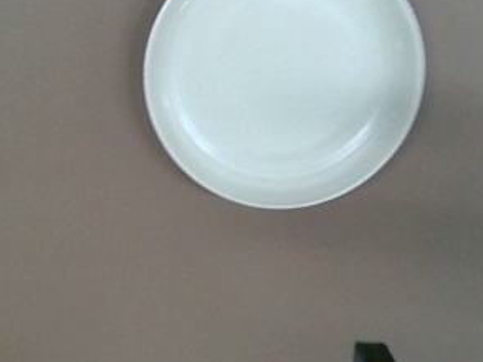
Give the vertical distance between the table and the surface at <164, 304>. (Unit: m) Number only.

0.000

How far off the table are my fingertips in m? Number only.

0.330

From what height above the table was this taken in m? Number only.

0.472

